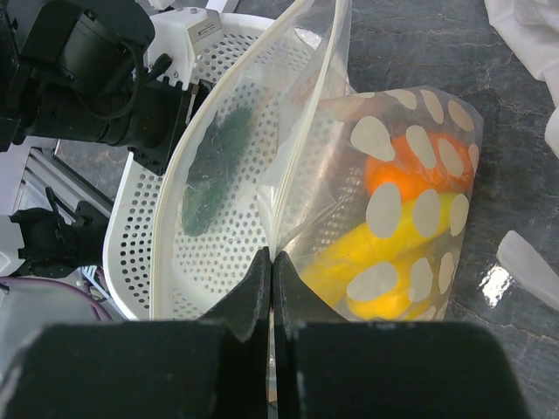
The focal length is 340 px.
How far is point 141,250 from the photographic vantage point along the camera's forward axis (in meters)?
0.465

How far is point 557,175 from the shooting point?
280 millimetres

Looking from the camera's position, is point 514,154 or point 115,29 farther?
point 514,154

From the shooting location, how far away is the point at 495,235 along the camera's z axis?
301mm

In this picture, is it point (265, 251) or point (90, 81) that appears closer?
point (265, 251)

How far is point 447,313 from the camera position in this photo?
1.040ft

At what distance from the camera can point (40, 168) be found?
26.35 inches

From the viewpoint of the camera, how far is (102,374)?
0.101 ft

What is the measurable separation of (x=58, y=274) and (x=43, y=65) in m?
0.347

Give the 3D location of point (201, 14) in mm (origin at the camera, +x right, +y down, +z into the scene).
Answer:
(-69, -177, 305)

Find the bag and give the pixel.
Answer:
(420, 219)

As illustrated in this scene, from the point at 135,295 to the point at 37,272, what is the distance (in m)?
0.134

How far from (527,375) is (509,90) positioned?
24.7 cm

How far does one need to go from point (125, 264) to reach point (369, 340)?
46.2cm

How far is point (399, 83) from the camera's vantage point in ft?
1.127

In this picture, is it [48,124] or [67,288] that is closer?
[48,124]

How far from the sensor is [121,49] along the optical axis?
21.2cm

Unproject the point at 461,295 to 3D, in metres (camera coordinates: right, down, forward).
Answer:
(0.170, 0.078, 0.312)

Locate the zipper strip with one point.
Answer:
(306, 130)
